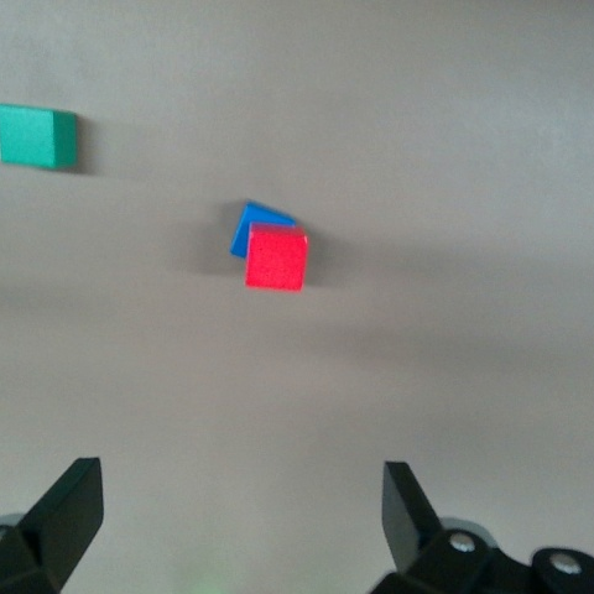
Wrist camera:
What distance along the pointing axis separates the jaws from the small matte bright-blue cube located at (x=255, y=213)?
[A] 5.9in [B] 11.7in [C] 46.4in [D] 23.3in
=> B
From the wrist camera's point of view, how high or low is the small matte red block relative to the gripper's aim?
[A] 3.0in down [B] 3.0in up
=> B
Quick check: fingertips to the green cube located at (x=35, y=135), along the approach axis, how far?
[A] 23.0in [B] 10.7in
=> B
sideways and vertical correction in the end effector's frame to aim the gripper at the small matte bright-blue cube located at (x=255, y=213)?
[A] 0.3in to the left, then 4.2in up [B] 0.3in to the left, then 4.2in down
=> A
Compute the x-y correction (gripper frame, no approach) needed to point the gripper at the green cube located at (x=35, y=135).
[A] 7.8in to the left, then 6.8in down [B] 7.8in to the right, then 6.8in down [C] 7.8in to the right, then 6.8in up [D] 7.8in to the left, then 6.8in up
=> D
